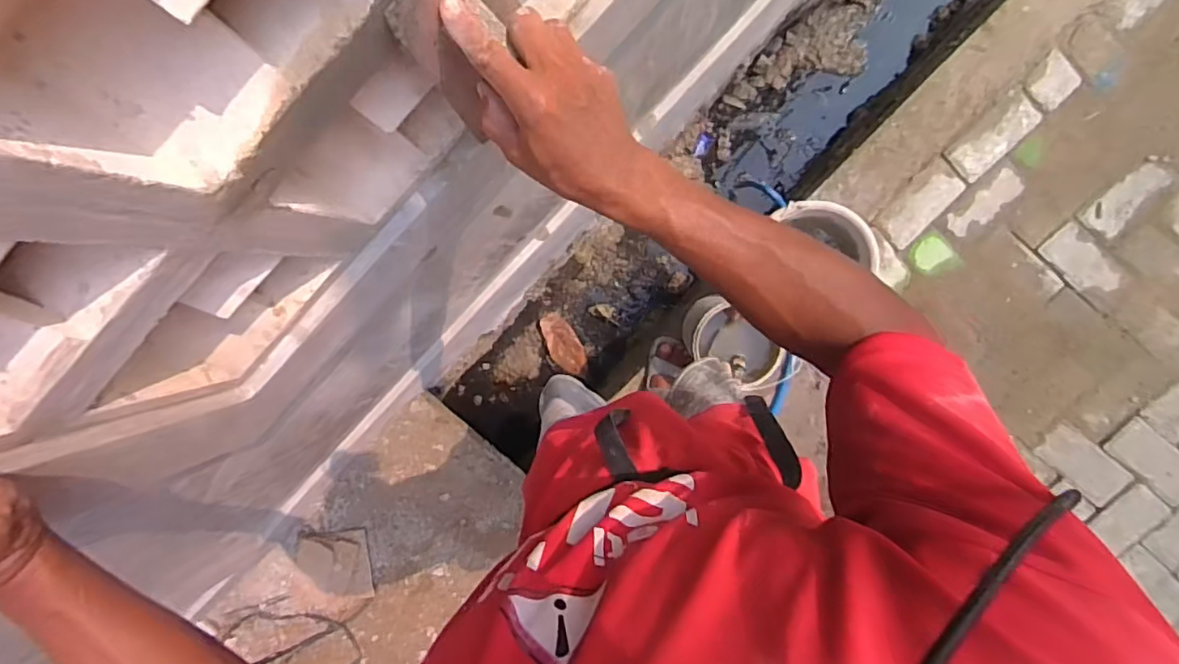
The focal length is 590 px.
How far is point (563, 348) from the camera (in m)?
1.72
